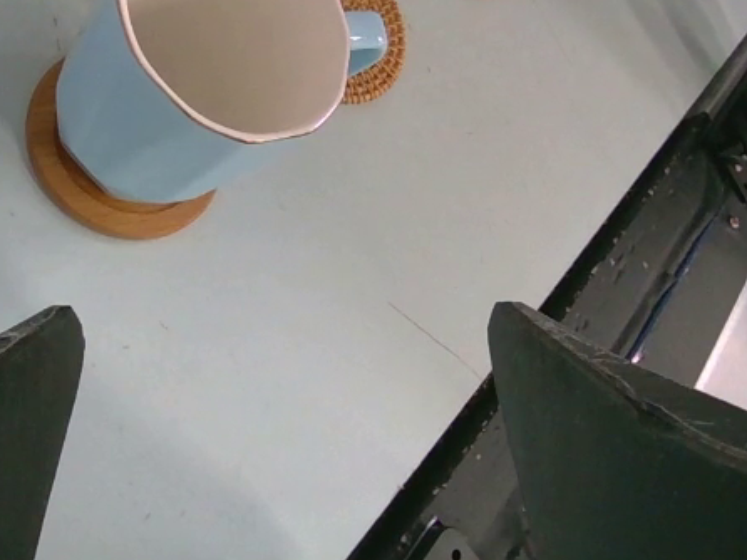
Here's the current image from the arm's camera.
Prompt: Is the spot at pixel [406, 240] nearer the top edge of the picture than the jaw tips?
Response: Yes

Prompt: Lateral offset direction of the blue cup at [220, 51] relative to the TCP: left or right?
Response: left

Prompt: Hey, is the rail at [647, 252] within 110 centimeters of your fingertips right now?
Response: Yes

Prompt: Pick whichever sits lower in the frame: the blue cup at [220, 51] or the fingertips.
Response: The fingertips

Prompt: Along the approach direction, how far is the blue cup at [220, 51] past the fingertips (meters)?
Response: 0.142

